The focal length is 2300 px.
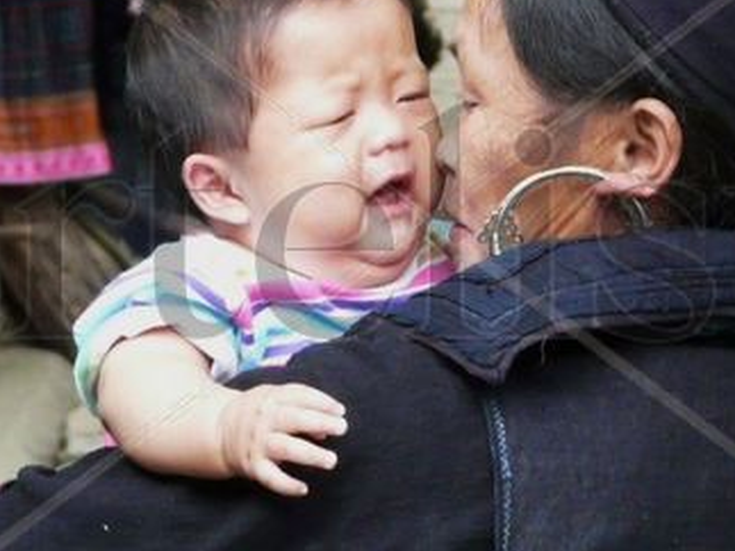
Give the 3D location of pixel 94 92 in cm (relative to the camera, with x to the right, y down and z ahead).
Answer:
(-75, -51, 637)

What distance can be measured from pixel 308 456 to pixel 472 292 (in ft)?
0.59

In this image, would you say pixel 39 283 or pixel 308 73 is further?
pixel 39 283

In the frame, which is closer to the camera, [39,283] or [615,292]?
[615,292]

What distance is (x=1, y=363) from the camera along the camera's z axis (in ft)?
22.7

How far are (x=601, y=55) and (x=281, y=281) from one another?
1.53 ft

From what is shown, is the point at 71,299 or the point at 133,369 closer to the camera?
the point at 133,369

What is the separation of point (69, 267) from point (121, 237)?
22cm

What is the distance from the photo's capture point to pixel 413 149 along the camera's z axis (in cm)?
196

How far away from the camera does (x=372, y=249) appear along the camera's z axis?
197 centimetres

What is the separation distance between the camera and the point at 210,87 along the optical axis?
1912mm

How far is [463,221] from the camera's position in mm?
1710

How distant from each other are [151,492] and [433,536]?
192 mm

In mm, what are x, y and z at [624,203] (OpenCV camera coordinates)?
(182, -51, 1624)

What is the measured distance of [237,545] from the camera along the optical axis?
1.49 metres

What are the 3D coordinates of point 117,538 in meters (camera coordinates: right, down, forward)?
(-0.16, 0.17, 1.52)

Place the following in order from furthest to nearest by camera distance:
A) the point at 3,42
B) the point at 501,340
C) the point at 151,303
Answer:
the point at 3,42
the point at 151,303
the point at 501,340

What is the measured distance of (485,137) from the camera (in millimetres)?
1639

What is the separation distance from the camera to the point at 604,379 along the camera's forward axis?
155 centimetres

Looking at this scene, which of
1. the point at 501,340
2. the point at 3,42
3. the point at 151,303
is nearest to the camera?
the point at 501,340

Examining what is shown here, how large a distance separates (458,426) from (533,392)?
0.20 ft

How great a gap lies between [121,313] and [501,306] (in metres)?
0.42

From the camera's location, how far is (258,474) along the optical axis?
1.46 metres
